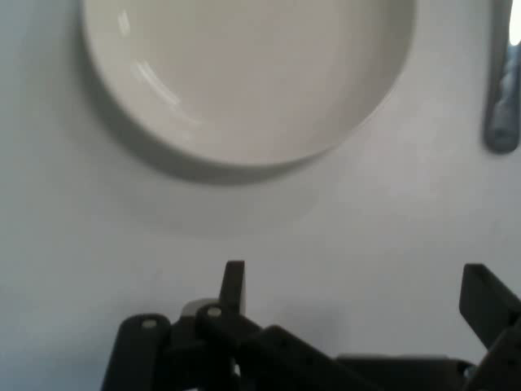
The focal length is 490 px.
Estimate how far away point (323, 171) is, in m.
0.292
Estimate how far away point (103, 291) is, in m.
0.274
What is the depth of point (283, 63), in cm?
28.7
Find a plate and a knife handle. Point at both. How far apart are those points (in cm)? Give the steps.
Plate: at (244, 73), depth ≈ 28.4 cm
Knife handle: at (504, 90), depth ≈ 29.8 cm
Gap across the image ≈ 15.5 cm
Depth gap = 29.8 - 28.4 = 1.4 cm
Total distance = sqrt(gap across the image^2 + depth gap^2) = sqrt(15.5^2 + 1.4^2) = 15.6 cm
